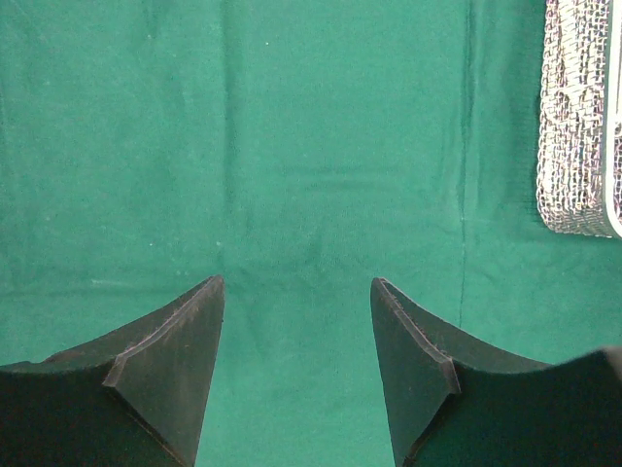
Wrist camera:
1. From this vantage point, how far off is the spot at x=542, y=262? A rough figure will do. Don't use digits.
twelve inches
2. Let me know the depth of the spot at x=313, y=372. A rough figure will do. Don't use digits.
eleven inches
3. what depth is the spot at x=135, y=409 at
A rough figure will do. Don't use digits.
three inches
4. What distance is the spot at x=424, y=362 from the camera at? A rough figure will do. Don't use digits.
three inches
5. Estimate the distance that separates the spot at x=395, y=274 and the spot at x=542, y=262. A rough figure will do. Don't use digits.
five inches
6. In this picture, how far from the camera is the spot at x=63, y=316? A rough figure will do. Don't use digits.
nine inches
7. what depth is the spot at x=107, y=48 at
A rough figure will do. Don't use digits.
nine inches
8. How far is the spot at x=395, y=274 from me, looking through this camera? A rough figure will do. Don't use digits.
eleven inches
